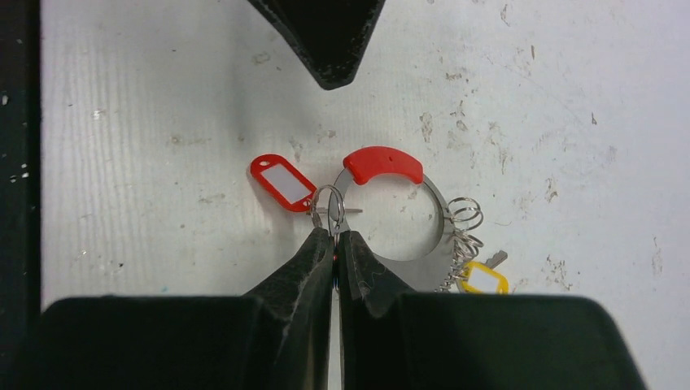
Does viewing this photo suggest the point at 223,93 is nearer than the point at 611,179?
Yes

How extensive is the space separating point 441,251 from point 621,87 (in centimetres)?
28.6

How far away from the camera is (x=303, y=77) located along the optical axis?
0.733 ft

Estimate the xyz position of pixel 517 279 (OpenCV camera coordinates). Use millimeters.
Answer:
(137, 67, 275)

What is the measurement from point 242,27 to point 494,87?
0.651 ft

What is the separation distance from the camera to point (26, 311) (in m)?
0.161

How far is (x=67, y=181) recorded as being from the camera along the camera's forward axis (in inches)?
6.77

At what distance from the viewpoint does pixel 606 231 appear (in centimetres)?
32.2

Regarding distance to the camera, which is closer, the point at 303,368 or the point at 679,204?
the point at 303,368

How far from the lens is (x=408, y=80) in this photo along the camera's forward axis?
25.4 cm

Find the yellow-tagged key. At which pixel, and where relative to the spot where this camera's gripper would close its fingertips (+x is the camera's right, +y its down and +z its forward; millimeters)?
(482, 280), offset (107, 46, 112)

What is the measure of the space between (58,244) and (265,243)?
0.327ft

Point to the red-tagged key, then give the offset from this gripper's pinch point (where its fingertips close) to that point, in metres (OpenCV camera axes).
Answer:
(281, 182), offset (-0.032, -0.025, 0.056)

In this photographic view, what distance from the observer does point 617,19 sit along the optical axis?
0.360 meters

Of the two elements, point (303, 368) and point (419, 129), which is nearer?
point (303, 368)

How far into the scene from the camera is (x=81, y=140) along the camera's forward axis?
0.176 m

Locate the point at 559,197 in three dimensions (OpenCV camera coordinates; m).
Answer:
(0.187, 0.003, 0.303)

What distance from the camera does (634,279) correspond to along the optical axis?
331 millimetres

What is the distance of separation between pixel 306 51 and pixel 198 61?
11.6 centimetres
